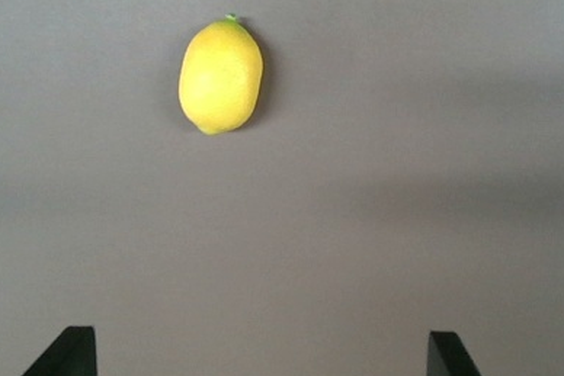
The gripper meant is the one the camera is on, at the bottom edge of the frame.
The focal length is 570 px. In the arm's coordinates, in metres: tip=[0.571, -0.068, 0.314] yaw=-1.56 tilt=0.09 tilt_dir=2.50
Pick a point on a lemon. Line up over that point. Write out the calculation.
Lemon: pixel (221, 70)
Where the gripper would land: (306, 159)
Error right in the picture ≈ -0.058 m
Error up in the picture ≈ 0.078 m
Picture right, in the arm's axes = (cos(yaw), sin(yaw)) = (cos(-1.56), sin(-1.56)) = (0.011, -1.000)
Picture up, in the arm's axes = (-sin(yaw), cos(yaw)) = (1.000, 0.011)
Move = error right × picture right + error up × picture up = -0.058 × (0.011, -1.000) + 0.078 × (1.000, 0.011) = (0.077, 0.059) m
New position = tip + move = (0.571, -0.068) + (0.077, 0.059) = (0.648, -0.009) m
Length of the move = √(0.077² + 0.059²) = 0.097 m
Lined up before moving (within 0.02 m)? 0.097 ≥ 0.02, so no
